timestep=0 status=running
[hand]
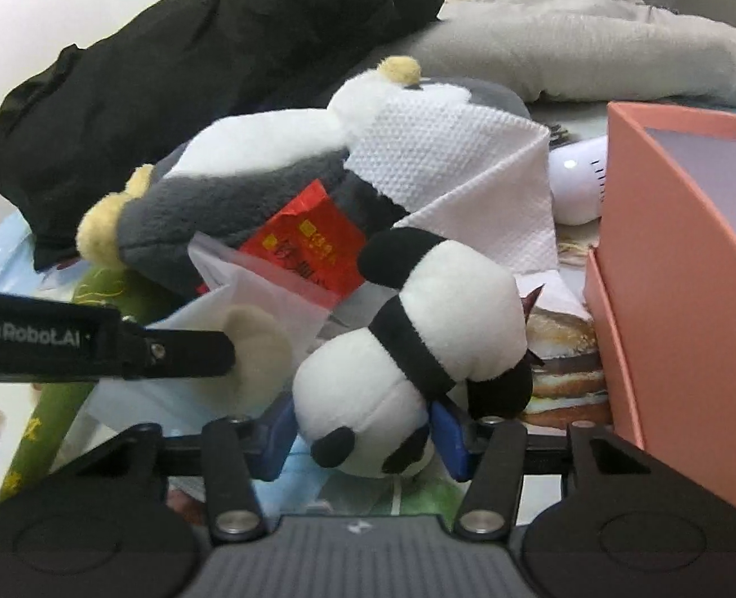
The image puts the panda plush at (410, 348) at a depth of 14.9 cm.
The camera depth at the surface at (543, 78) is 39.6 cm.
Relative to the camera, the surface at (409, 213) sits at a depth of 22.7 cm.
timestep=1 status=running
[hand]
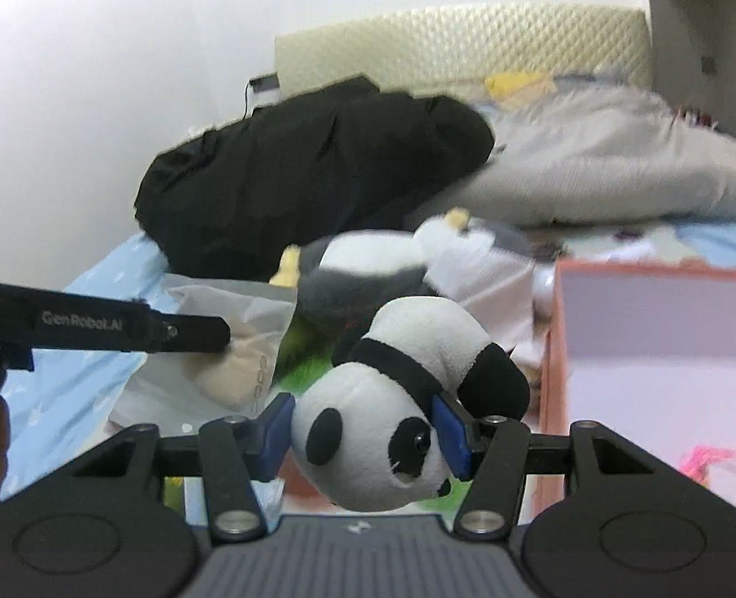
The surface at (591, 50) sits 141.9 cm from the camera.
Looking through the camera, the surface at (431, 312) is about 15.6 cm away.
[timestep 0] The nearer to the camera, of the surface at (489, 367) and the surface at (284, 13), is the surface at (489, 367).
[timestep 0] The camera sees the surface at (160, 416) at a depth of 15.5 cm.
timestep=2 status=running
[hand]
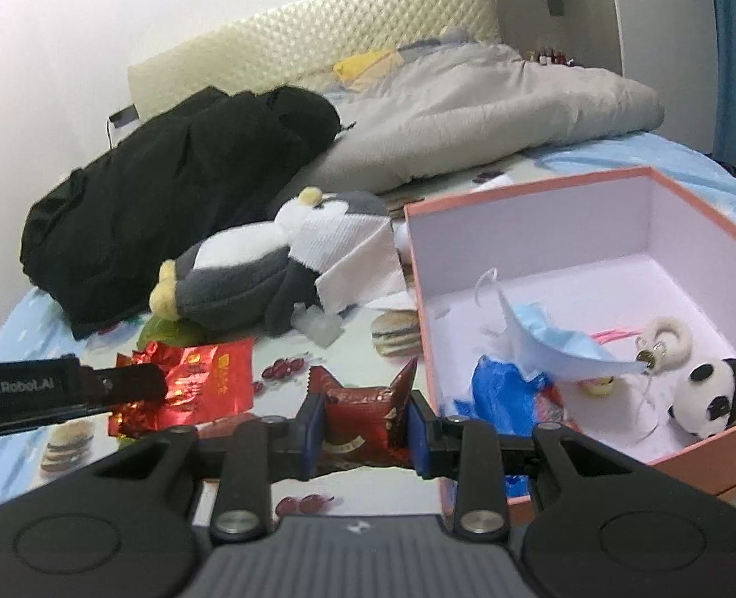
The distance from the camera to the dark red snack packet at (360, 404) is 12.7 cm.
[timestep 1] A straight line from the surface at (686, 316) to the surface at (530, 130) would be 66.0 cm long.
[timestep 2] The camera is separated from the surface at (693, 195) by 31.5 cm.
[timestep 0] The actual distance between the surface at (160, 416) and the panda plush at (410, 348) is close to 10.7 cm.
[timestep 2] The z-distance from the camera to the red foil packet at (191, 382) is 21.5 cm.
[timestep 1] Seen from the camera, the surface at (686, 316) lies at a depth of 35.3 cm.
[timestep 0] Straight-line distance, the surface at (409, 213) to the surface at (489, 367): 10.6 cm.
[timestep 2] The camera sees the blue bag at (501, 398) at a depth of 28.4 cm.
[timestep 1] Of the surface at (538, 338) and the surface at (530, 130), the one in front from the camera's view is the surface at (538, 338).
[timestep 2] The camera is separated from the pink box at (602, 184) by 40.8 cm.
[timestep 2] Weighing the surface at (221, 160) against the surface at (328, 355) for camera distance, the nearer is the surface at (328, 355).
